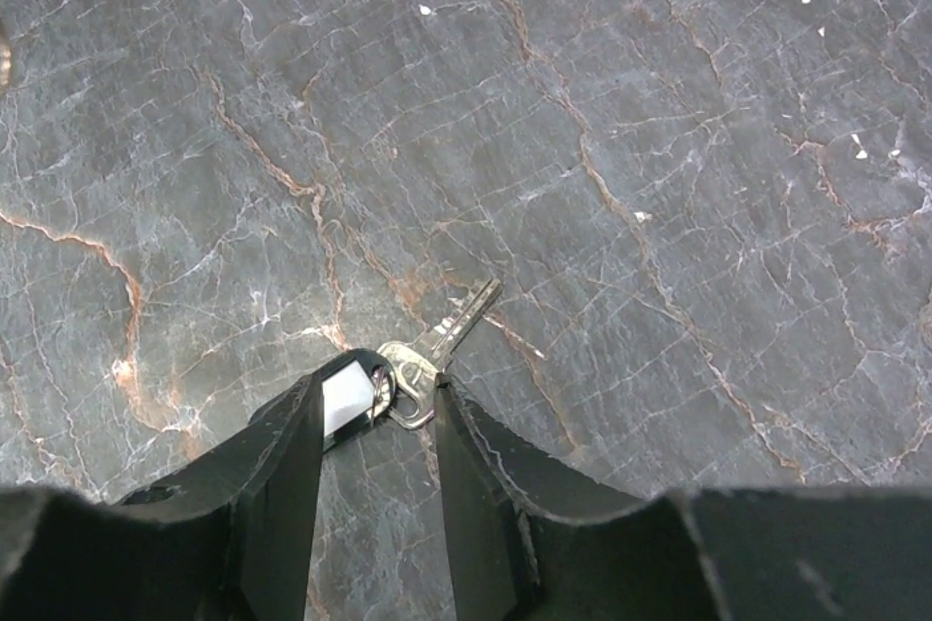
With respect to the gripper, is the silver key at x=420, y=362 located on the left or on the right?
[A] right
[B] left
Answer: A
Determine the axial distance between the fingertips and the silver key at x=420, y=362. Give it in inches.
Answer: 0.7 inches
